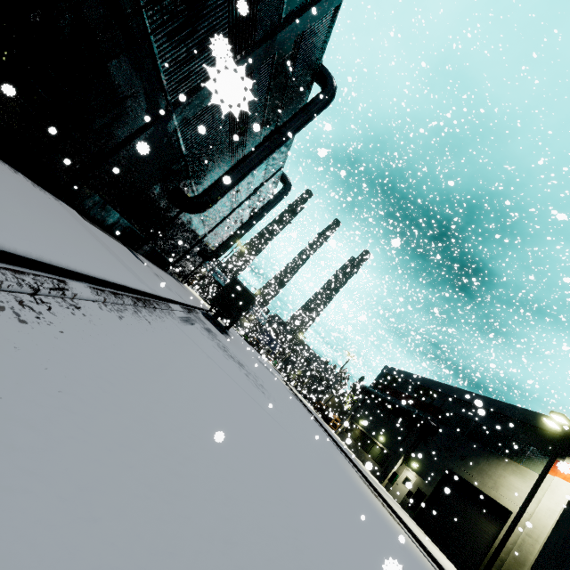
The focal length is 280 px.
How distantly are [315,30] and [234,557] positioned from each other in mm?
18735

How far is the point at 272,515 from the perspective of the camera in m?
3.69

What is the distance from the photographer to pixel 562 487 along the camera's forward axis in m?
15.5

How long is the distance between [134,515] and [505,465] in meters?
24.9

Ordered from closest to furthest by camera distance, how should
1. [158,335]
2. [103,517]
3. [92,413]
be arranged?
1. [103,517]
2. [92,413]
3. [158,335]

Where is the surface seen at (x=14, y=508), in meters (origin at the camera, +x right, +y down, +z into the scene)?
(-1.36, 1.13, 1.43)

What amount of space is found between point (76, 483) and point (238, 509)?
6.32ft

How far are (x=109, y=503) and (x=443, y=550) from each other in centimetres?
2477

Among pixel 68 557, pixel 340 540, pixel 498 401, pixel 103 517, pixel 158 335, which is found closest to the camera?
pixel 68 557

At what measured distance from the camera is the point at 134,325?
222 inches

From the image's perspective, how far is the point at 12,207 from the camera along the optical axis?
454 centimetres

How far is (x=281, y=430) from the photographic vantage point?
918 centimetres

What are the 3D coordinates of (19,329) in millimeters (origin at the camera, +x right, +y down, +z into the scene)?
(-2443, 413, 2619)

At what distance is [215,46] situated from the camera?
178cm

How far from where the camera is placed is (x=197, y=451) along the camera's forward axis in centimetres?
345

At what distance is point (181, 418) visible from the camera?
3863mm

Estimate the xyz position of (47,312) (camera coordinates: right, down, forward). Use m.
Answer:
(-2.75, 0.31, 3.30)

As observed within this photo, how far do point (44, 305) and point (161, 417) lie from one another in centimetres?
190

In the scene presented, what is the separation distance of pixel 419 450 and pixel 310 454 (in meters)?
20.0

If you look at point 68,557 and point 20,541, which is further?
point 68,557

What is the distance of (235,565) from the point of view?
2.37m

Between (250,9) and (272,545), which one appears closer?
(272,545)
